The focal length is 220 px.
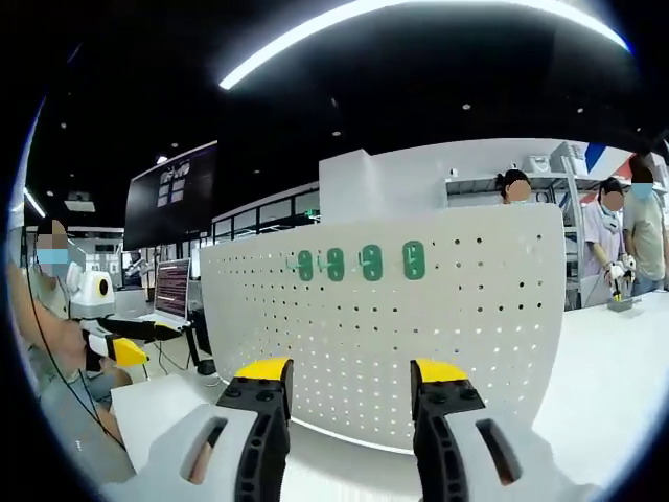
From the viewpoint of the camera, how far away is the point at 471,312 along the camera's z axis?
217mm

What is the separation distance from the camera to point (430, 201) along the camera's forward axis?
8.412ft

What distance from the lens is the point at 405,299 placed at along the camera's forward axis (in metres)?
0.254

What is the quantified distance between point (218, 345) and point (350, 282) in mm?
418

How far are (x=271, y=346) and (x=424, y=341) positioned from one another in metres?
0.268

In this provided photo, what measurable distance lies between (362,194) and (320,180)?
0.732 metres

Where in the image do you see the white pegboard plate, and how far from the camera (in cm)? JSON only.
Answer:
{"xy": [440, 315], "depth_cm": 23.4}

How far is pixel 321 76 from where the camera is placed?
1.660 m

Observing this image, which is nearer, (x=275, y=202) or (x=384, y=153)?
(x=384, y=153)

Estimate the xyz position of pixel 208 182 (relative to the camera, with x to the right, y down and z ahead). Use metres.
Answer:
(-0.458, -0.246, 0.602)

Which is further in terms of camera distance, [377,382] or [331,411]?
[331,411]

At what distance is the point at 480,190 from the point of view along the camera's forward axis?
7.053ft

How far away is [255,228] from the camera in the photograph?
4.625m

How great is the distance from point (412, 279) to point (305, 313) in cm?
16.6

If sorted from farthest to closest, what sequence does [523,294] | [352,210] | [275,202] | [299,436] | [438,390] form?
[275,202]
[352,210]
[299,436]
[523,294]
[438,390]

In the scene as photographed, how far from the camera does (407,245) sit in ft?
0.828

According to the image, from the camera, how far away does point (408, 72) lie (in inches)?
60.97

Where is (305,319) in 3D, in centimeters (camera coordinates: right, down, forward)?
(-6.2, 9.6, 32.3)
